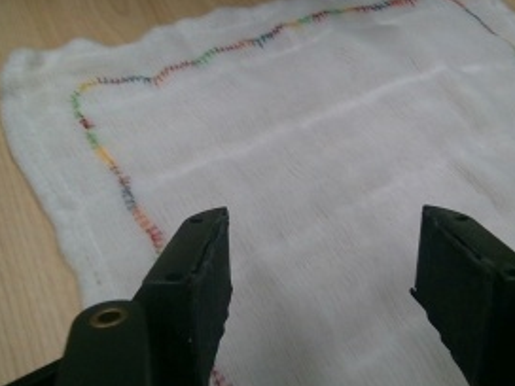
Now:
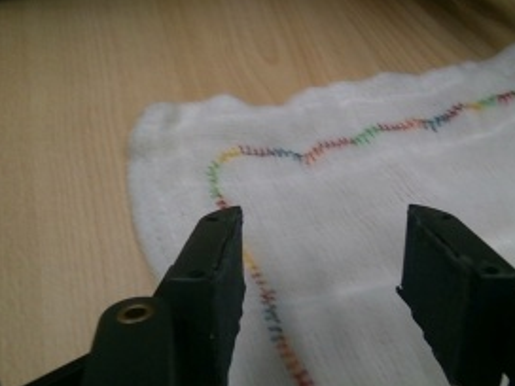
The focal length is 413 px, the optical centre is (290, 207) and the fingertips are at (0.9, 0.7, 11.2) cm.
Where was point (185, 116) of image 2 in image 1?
[47, 60]
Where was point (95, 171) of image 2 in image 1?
out of view
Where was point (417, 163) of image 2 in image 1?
[248, 73]
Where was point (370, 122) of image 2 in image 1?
[208, 46]
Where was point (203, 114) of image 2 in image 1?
[63, 56]
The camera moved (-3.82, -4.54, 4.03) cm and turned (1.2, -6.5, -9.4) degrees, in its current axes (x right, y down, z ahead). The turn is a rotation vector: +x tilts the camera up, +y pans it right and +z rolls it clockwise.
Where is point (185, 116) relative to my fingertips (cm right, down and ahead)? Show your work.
Same point in image 1: (47, 60)
Lens distortion: small
Corrected for the turn = (47, 60) rotated by (-1.2, 6.5, 9.4) degrees = (132, 46)
Disparity in y = 46 − 116 = -70 px
Pixels from centre = 46 − 207 = -161 px
Depth = (focal length × move down − pixels from centre × move ahead) ÷ disparity = (413 × (-4.54) − (-161) × 4.03) ÷ (-70) = (-1875.02 − (-648.83)) ÷ (-70) = -1226.19 ÷ (-70) = 17.5 cm
Right of the camera = (x − centre x) × depth ÷ focal length = (185 − 290) × 17.5 ÷ 413 = -4.4 cm
Down from the camera = (y − centre y) × depth ÷ focal length = (116 − 207) × 17.5 ÷ 413 = -3.9 cm
Offset = (right, down, depth) − fingertips = (-4.4, -3.9, 17.5) − (0.9, 0.7, 11.2) = (-5.3, -4.6, 6.3) cm
Between the fingers? no
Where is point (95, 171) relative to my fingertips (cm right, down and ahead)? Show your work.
Same point in image 1: out of view, so can't triangulate
Depth ≈ 15.6 cm
Right of the camera = (x − centre x) × depth ÷ focal length = (95 − 290) × 15.6 ÷ 413 = -7.4 cm
Down from the camera = (y − centre y) × depth ÷ focal length = (171 − 207) × 15.6 ÷ 413 = -1.4 cm
Offset = (right, down, depth) − fingertips = (-7.4, -1.4, 15.6) − (0.9, 0.7, 11.2) = (-8.3, -2.1, 4.4) cm
Between the fingers? no
